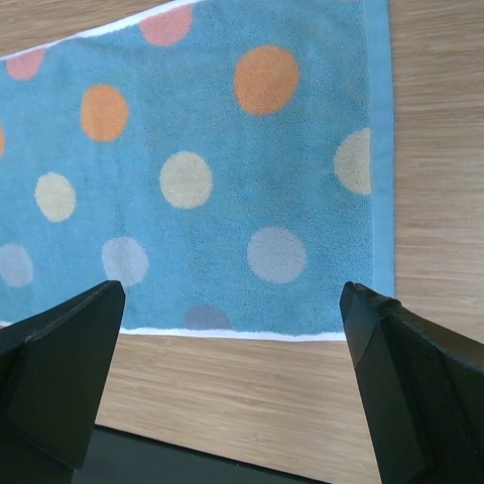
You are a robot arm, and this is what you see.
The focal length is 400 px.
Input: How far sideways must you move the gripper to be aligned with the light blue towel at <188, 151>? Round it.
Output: 0.04m to the left.
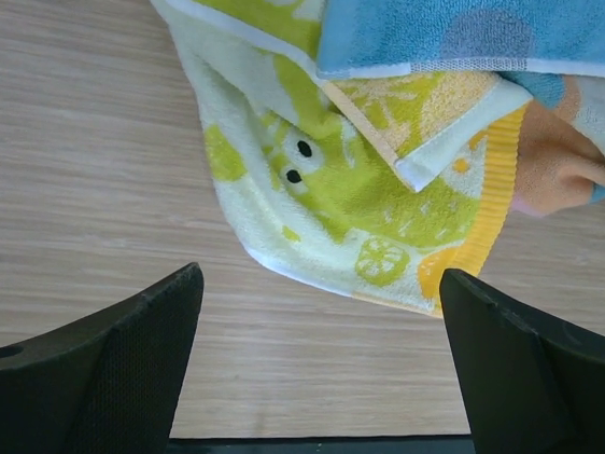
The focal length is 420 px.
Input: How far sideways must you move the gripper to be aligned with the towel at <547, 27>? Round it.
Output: 0.10m to the right.
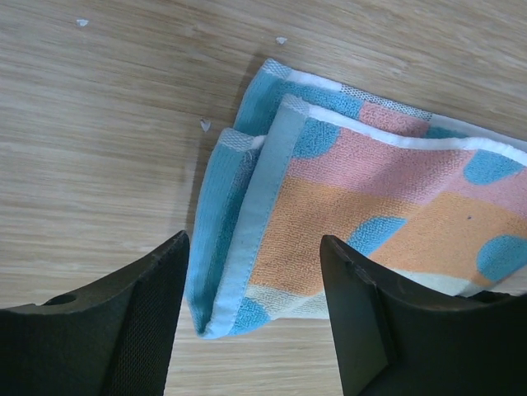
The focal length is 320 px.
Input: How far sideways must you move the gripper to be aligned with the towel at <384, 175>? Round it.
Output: 0.07m to the right.
